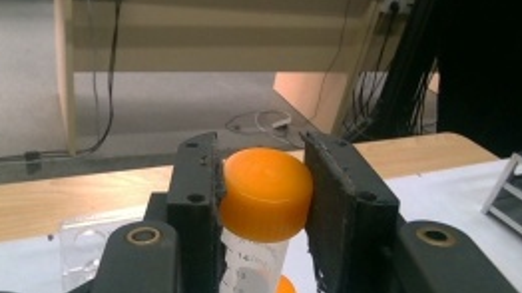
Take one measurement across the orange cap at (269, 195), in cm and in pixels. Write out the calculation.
True size ≈ 1.9 cm
Edge pixels: (228, 193), (310, 197)
Size in the image = sqrt((310 - 228)^2 + (197 - 193)^2) = 82 px
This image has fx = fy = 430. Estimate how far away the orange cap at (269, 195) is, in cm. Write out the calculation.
Distance = focal length * true size / size in the image = 430 * 1.9 / 82 = 10.0 cm
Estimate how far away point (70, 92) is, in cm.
151.0
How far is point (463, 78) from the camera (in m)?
1.344
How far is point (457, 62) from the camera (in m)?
1.357
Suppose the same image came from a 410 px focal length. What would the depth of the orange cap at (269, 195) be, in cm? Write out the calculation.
Distance = focal length * true size / size in the image = 410 * 1.9 / 82 = 9.5 cm
